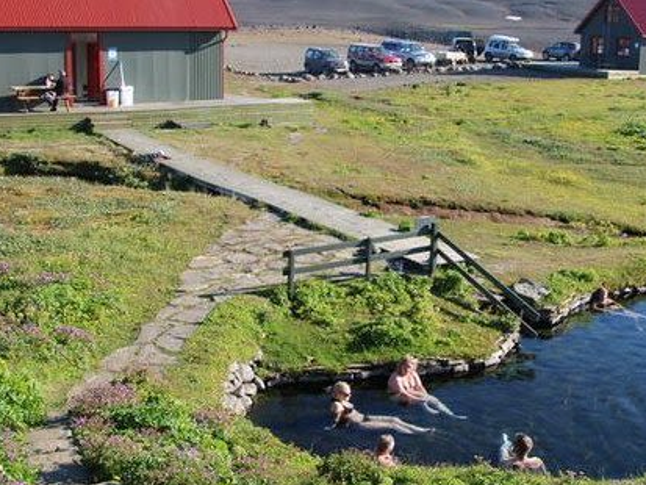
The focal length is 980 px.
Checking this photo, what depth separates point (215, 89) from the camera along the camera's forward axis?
39.9 meters

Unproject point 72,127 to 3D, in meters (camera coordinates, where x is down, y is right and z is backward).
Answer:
(-4.05, -8.76, -34.87)

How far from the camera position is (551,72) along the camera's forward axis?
67.9 meters

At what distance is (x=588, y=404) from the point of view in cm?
1703

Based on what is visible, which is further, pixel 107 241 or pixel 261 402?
pixel 107 241

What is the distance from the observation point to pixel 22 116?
112 feet

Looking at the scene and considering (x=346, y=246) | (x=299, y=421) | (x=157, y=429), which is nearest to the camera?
(x=157, y=429)

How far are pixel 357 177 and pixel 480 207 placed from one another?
4062 mm

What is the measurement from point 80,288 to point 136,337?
71.5 inches

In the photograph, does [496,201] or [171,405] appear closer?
[171,405]

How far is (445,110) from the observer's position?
46.8 metres

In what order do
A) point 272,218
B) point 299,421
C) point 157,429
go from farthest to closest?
1. point 272,218
2. point 299,421
3. point 157,429

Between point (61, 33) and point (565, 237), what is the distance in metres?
20.4

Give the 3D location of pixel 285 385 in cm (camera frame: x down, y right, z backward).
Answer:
(248, -64, -1715)

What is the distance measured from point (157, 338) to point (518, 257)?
396 inches

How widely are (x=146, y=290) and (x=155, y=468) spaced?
7.83 m

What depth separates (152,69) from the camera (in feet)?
125

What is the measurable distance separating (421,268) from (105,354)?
780 centimetres

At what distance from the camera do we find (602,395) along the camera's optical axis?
17.4 meters

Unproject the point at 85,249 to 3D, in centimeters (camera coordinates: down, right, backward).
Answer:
(13, -483, -2036)

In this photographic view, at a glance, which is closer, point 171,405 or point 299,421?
point 171,405

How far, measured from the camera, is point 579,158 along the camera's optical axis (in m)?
37.5

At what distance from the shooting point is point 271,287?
19.5 m
